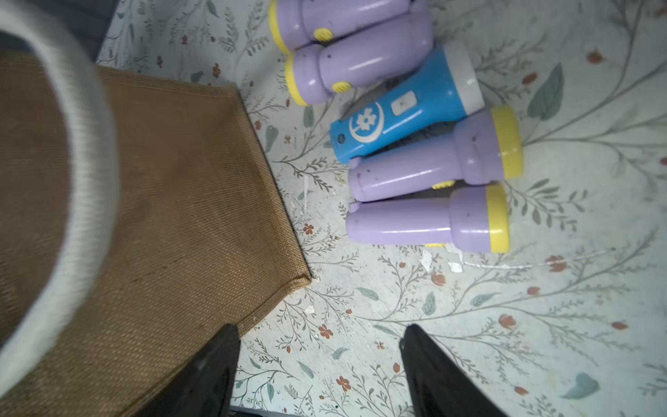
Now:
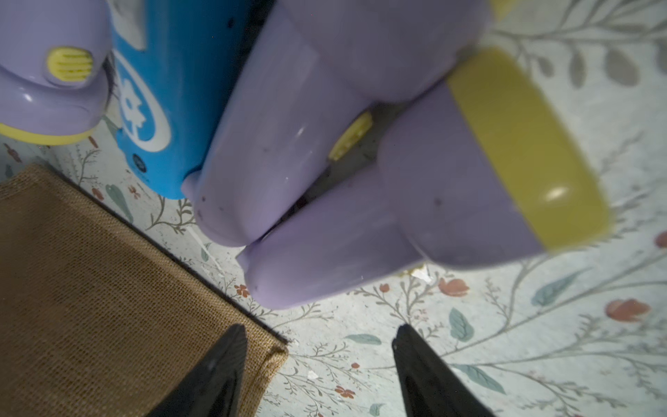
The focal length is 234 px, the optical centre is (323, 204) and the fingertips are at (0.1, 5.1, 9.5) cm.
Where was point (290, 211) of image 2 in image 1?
[400, 196]
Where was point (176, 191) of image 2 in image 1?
[344, 158]
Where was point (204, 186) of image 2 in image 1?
[372, 167]
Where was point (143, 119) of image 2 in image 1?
[367, 128]
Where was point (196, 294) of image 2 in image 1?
[277, 215]
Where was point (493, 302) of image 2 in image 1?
[453, 295]
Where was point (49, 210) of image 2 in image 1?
[228, 116]
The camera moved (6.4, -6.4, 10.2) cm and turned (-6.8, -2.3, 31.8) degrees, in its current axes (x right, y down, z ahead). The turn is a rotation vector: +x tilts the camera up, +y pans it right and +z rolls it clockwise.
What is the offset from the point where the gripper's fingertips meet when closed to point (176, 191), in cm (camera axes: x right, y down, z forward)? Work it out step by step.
In image 1: (344, 158)
Lens distortion: small
Without the rotation = (344, 158) rotated by (6.8, 2.3, -31.8) degrees = (318, 123)
Disparity in x = 318 - 176 = 142 px
Pixels from centre = 318 - 323 = -5 px
Depth = (focal length * move right - pixels from centre * move ahead) / disparity = (234 * 6.4 - (-5) * 10.2) / 142 = (1497.6 - (-51)) / 142 = 1548.6 / 142 = 10.9 cm
Right of the camera = (x - centre x) * depth / focal length = (176 - 323) * 10.9 / 234 = -6.8 cm
Down from the camera = (y - centre y) * depth / focal length = (191 - 204) * 10.9 / 234 = -0.6 cm
From the fingertips = (right, down, depth) - fingertips = (-6.8, -0.6, 10.9) - (0.1, 5.1, 9.5) = (-6.9, -5.7, 1.4) cm
Would the fingertips close on that exact spot? no
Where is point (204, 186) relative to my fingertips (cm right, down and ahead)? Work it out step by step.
In image 1: (372, 167)
Lens distortion: small
Without the rotation = (372, 167) rotated by (6.8, 2.3, -31.8) degrees = (347, 115)
Disparity in x = 347 - 204 = 143 px
Pixels from centre = 347 - 323 = 24 px
Depth = (focal length * move right - pixels from centre * move ahead) / disparity = (234 * 6.4 - 24 * 10.2) / 143 = (1497.6 - 244.8) / 143 = 1252.8 / 143 = 8.8 cm
Right of the camera = (x - centre x) * depth / focal length = (204 - 323) * 8.8 / 234 = -4.5 cm
Down from the camera = (y - centre y) * depth / focal length = (186 - 204) * 8.8 / 234 = -0.7 cm
From the fingertips = (right, down, depth) - fingertips = (-4.5, -0.7, 8.8) - (0.1, 5.1, 9.5) = (-4.6, -5.8, -0.7) cm
Would the fingertips close on that exact spot? no
